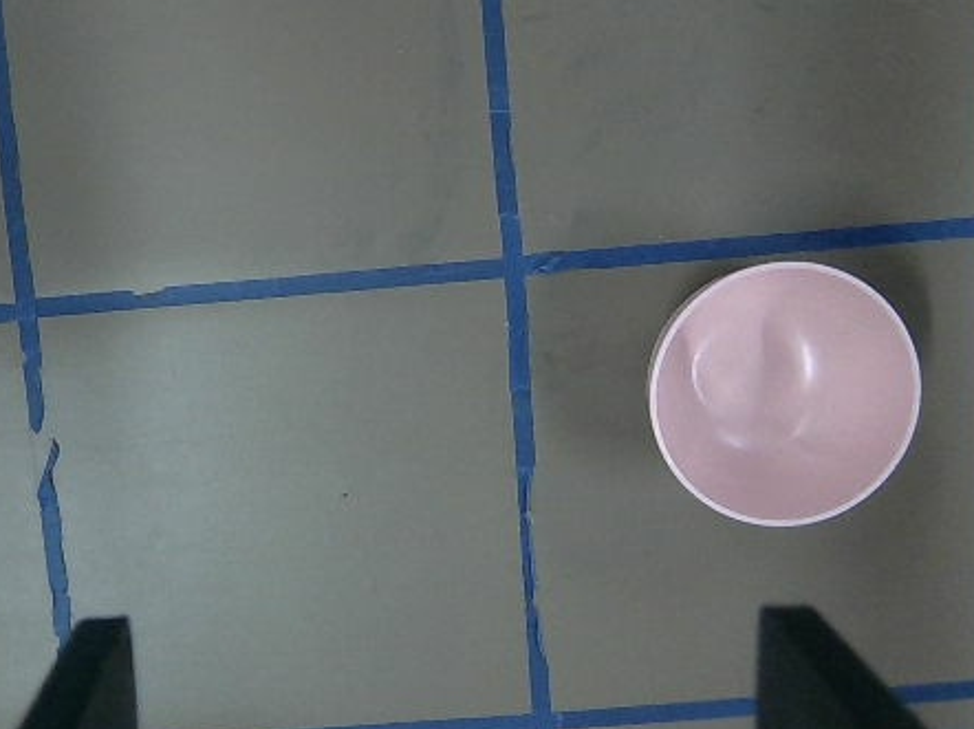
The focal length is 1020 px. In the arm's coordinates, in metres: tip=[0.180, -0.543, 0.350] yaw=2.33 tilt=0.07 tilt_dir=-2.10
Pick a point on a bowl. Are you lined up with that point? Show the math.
Bowl: at (783, 393)
Where the gripper would land: (408, 355)
Gap right in the picture ~ 0.184 m
Gap up in the picture ~ -0.021 m
Picture right, in the arm's axes = (cos(yaw), sin(yaw)) = (cos(2.33), sin(2.33)) = (-0.688, 0.725)
Picture up, in the arm's axes = (-sin(yaw), cos(yaw)) = (-0.725, -0.688)
Move = gap right * picture right + gap up * picture up = 0.184 * (-0.688, 0.725) + (-0.021) * (-0.725, -0.688) = (-0.111, 0.148) m
Target = tip + move = (0.180, -0.543) + (-0.111, 0.148) = (0.069, -0.395) m
Length of the move = sqrt((-0.111)**2 + 0.148**2) = 0.185 m
Lined up (within 0.02 m)? 0.185 >= 0.02, so no
